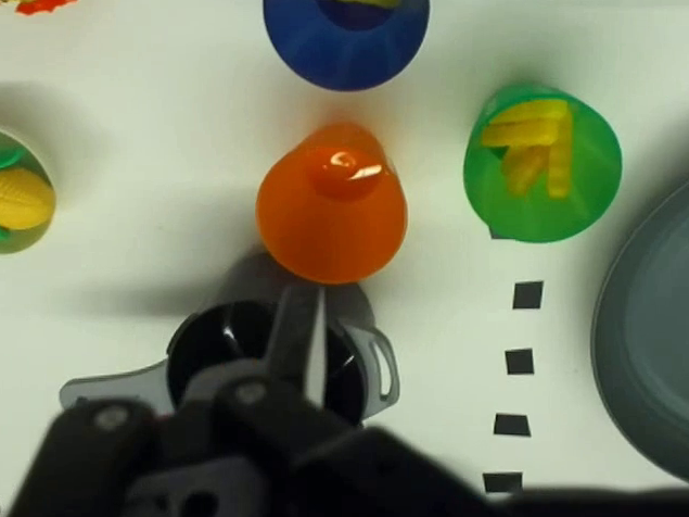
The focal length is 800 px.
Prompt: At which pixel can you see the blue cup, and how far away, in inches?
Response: (346, 55), 16.5 inches

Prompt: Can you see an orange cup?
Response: yes

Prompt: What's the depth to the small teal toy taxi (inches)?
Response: can't see any small teal toy taxi

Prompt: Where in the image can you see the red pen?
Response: no red pen in view

